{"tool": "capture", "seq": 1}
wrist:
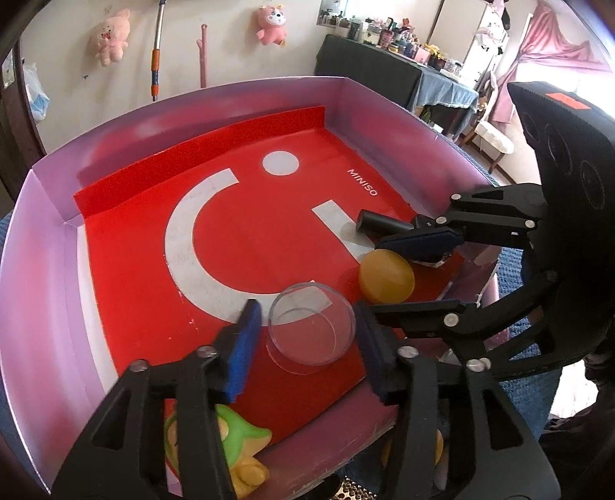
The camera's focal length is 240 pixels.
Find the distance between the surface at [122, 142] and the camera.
0.127 meters

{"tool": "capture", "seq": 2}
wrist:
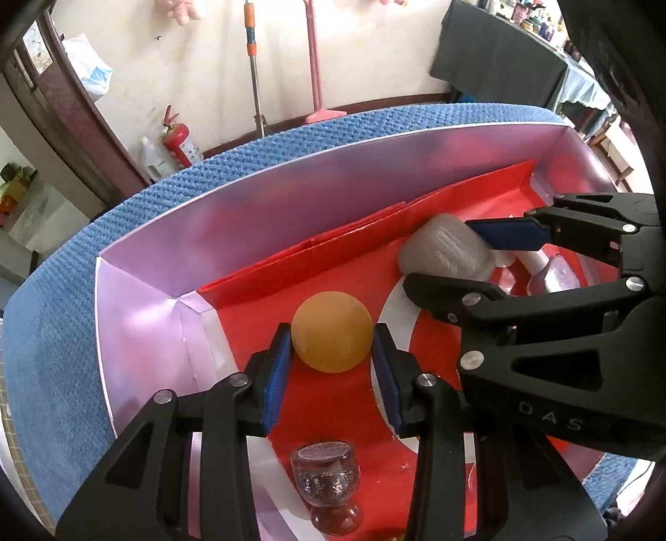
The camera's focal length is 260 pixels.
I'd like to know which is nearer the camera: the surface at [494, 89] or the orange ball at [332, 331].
The orange ball at [332, 331]

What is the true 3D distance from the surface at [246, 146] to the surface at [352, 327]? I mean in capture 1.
0.179 meters

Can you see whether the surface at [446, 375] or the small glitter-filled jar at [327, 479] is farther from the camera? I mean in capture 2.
The surface at [446, 375]

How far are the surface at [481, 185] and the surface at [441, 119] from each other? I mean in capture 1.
2.131 meters

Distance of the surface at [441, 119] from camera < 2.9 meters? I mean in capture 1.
Yes

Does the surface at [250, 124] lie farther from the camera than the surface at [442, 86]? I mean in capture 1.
No

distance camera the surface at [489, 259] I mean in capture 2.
0.124 meters

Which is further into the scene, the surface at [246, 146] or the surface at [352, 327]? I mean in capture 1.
The surface at [246, 146]

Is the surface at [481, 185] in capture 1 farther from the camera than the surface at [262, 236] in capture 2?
Yes

